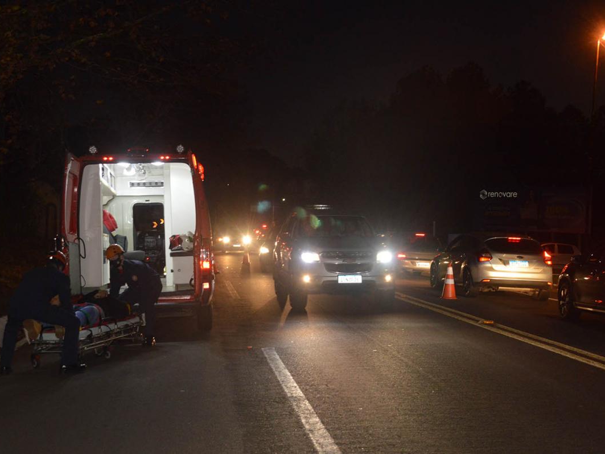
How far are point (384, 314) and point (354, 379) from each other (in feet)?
21.5

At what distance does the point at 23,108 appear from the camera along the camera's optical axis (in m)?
20.2

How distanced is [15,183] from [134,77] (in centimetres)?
1157

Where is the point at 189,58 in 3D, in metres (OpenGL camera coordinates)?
(-2.44, 3.65, -16.32)

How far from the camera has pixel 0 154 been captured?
57.0 feet

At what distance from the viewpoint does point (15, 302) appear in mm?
8897

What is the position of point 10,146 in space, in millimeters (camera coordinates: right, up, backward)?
(-7305, 2022, -18769)

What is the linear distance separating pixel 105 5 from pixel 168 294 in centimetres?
674

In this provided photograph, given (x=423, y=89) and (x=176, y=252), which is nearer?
(x=176, y=252)

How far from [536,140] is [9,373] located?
50.3m

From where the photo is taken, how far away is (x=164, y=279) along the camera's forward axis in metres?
14.0

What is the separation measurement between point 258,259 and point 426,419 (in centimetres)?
3437

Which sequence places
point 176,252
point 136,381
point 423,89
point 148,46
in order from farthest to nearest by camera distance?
point 423,89
point 148,46
point 176,252
point 136,381

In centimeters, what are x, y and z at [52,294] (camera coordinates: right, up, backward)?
(-294, -79, -885)

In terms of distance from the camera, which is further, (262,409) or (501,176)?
(501,176)

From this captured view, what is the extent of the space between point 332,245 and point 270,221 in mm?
35519

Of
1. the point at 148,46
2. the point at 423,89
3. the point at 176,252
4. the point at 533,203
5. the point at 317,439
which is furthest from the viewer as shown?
the point at 423,89

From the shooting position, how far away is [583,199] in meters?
36.3

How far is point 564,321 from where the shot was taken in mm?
13994

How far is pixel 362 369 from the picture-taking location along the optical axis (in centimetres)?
893

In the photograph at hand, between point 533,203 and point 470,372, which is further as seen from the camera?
point 533,203

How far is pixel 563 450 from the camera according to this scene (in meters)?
5.68

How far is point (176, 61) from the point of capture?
53.3 ft
